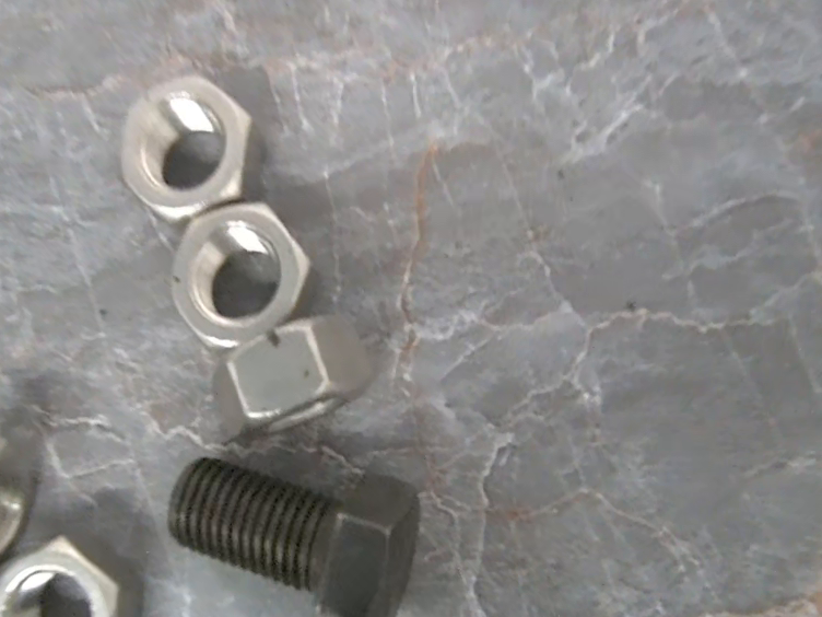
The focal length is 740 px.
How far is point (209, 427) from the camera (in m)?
0.142
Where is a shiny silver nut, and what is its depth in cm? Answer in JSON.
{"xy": [188, 144], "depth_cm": 14.7}
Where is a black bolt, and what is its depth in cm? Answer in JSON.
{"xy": [326, 546], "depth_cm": 11.9}
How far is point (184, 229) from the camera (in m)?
0.147
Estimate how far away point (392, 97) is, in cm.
14.2
